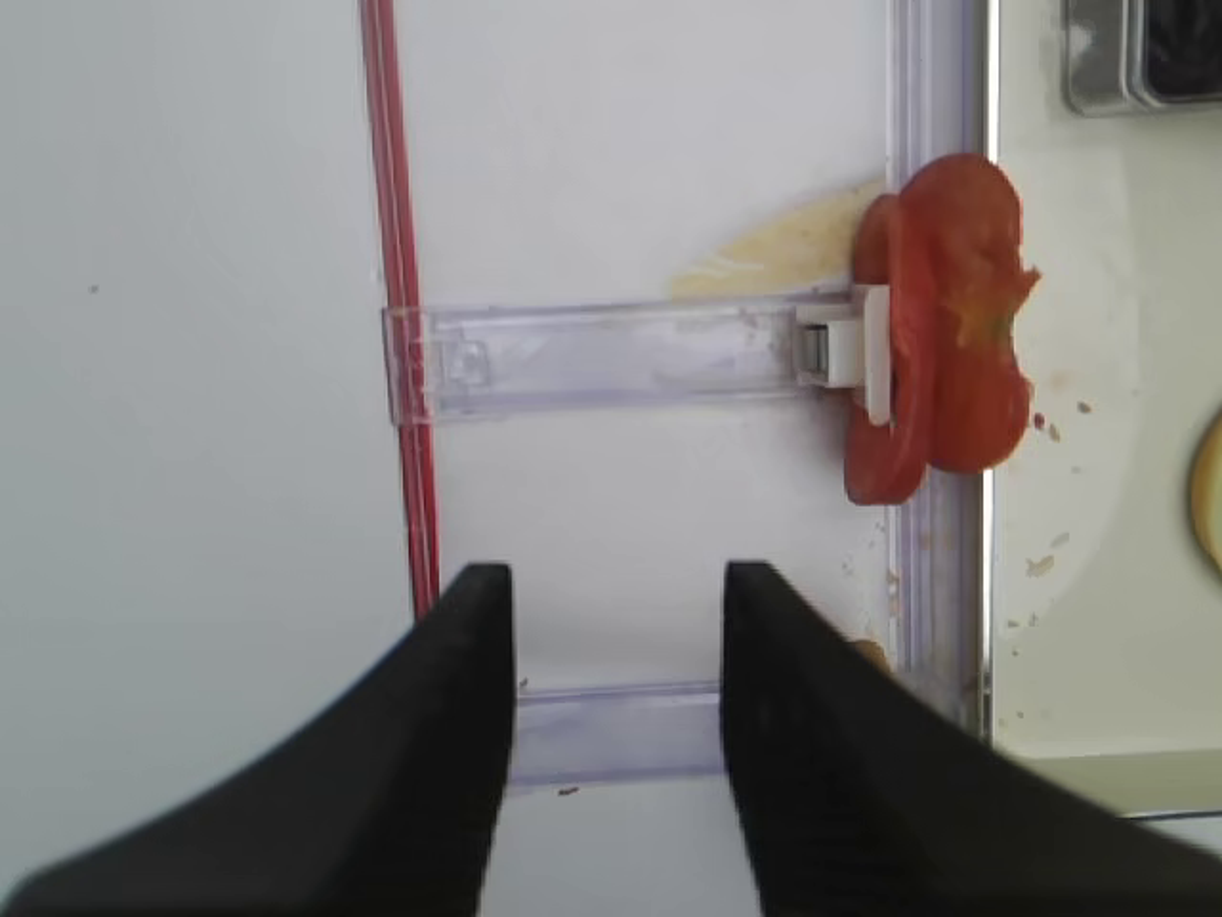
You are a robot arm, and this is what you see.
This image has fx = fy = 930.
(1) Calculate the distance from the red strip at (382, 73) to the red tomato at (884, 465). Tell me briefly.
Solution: Roughly 0.196 m.
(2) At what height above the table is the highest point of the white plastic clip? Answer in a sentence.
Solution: It reaches 0.050 m.
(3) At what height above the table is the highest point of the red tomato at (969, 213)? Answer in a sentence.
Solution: It reaches 0.057 m.
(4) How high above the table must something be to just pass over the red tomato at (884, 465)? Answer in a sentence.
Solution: Its top is 0.053 m up.
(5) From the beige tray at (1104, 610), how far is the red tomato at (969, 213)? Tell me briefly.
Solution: roughly 0.158 m
